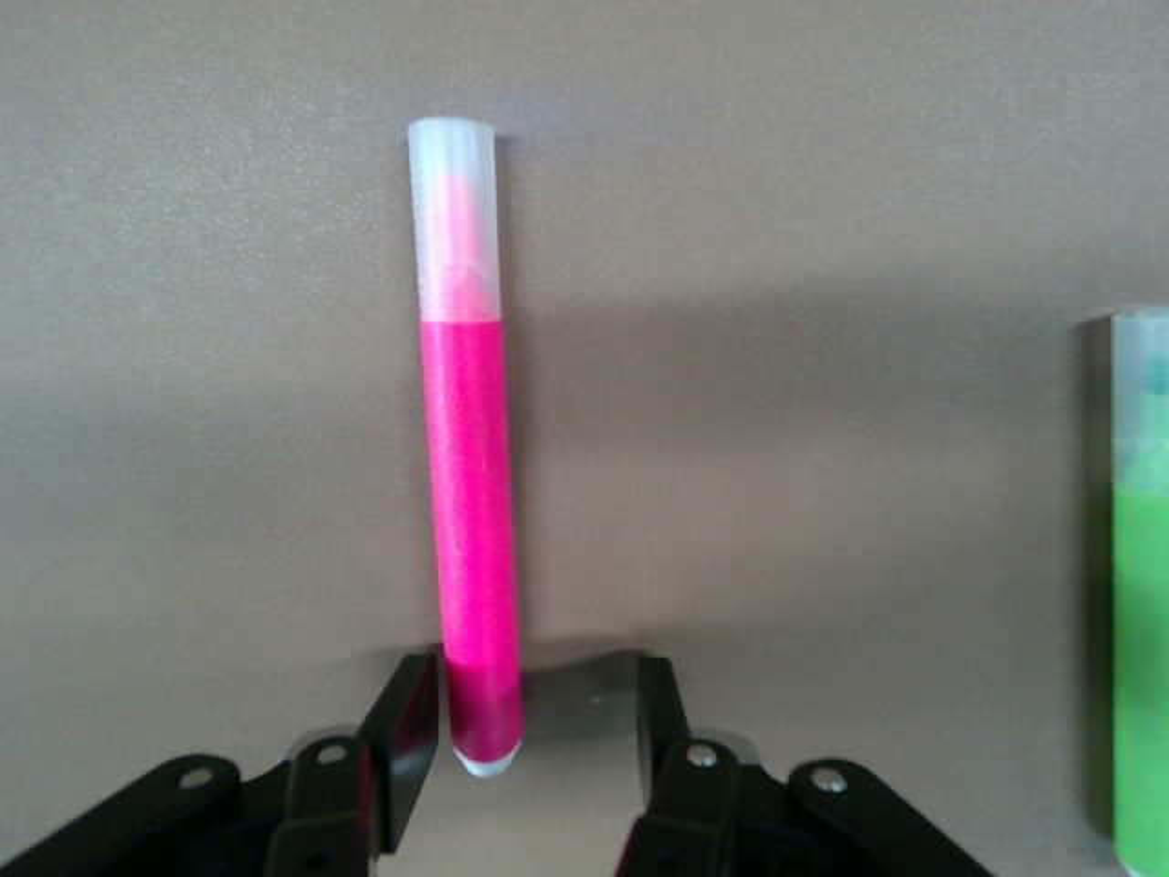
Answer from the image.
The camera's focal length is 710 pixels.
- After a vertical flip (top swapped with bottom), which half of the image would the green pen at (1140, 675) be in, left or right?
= right
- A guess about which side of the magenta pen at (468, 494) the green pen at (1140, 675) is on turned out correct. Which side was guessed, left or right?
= right
